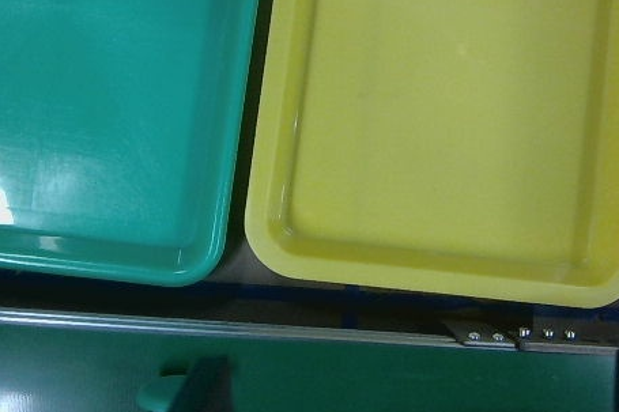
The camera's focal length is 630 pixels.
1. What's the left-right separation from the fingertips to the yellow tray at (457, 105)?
47 mm right
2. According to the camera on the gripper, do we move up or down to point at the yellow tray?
up
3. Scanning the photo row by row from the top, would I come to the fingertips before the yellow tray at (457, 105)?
no
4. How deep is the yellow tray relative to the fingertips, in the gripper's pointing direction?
289 mm
